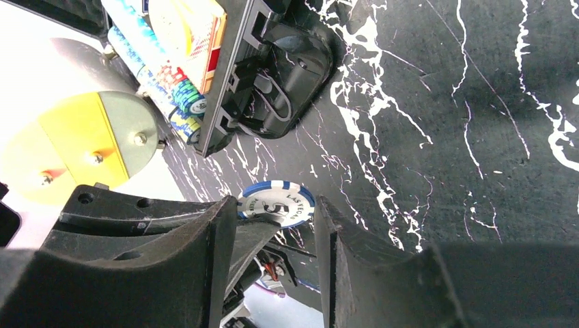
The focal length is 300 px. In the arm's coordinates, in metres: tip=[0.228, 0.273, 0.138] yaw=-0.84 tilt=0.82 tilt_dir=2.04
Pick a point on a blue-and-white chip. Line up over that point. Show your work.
Blue-and-white chip: at (278, 198)
Going straight down, the gripper lands at: (276, 200)
Offset right in the picture ≈ 0.001 m
Offset up in the picture ≈ 0.002 m
Picture right, in the arm's axes = (cos(yaw), sin(yaw)) = (cos(-0.84), sin(-0.84)) = (0.667, -0.745)
Picture up, in the arm's axes = (-sin(yaw), cos(yaw)) = (0.745, 0.667)
Move = offset right * picture right + offset up * picture up = 0.001 * (0.667, -0.745) + 0.002 * (0.745, 0.667) = (0.002, 0.001) m
Target = tip + move = (0.228, 0.273) + (0.002, 0.001) = (0.230, 0.274) m
Length of the move = sqrt(0.002^2 + 0.001^2) = 0.002 m
Already lined up (within 0.02 m)? 0.002 < 0.02, so yes
